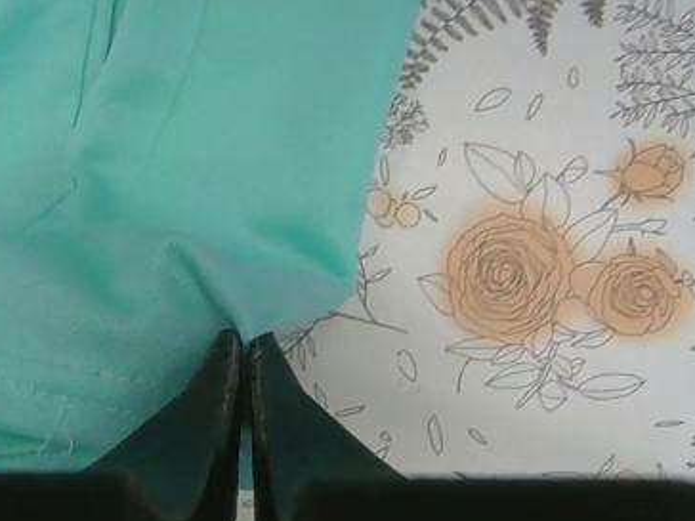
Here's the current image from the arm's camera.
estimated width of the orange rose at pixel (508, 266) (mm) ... 39
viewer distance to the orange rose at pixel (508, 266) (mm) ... 243
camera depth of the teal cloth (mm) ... 243
